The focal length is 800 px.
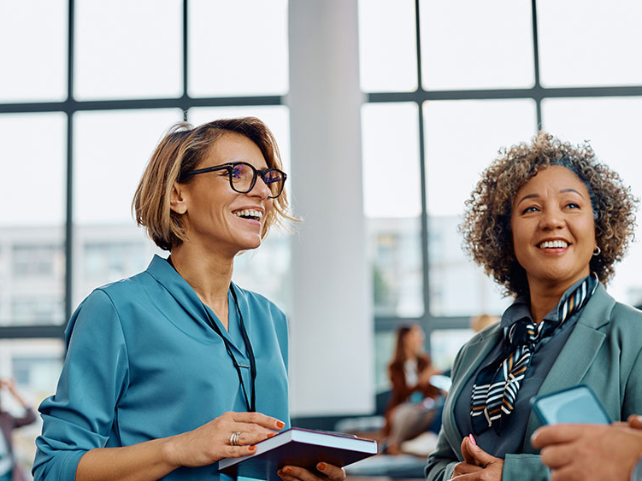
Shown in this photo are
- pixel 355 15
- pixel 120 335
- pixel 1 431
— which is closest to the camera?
pixel 120 335

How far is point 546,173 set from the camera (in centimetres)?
198

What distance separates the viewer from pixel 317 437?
147 centimetres

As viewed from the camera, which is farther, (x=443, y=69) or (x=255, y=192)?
(x=443, y=69)

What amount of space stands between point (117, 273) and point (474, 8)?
4.28 meters

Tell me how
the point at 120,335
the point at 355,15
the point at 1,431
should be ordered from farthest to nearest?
the point at 355,15
the point at 1,431
the point at 120,335

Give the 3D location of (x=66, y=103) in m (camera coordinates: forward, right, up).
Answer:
(7.62, -2.42, 1.30)

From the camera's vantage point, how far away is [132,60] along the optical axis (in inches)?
303

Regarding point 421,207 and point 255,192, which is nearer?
point 255,192

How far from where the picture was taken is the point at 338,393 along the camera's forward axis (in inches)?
275

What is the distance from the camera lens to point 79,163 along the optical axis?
7.55 m

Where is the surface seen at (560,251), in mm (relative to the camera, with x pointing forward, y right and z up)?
(1878, 563, -26)

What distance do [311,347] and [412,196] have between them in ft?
5.73

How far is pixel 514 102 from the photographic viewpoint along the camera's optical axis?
760 centimetres

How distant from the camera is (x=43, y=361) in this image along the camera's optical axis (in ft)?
24.4

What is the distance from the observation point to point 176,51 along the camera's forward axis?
7.69 m

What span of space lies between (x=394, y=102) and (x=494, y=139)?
101cm

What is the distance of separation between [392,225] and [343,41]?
177 centimetres

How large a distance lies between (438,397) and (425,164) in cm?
271

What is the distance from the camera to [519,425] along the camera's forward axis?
1.73 meters

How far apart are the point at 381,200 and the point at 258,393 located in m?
5.86

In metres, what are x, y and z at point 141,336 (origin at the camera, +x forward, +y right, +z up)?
(1.69, -0.38, -0.20)

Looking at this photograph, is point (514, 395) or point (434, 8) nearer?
point (514, 395)
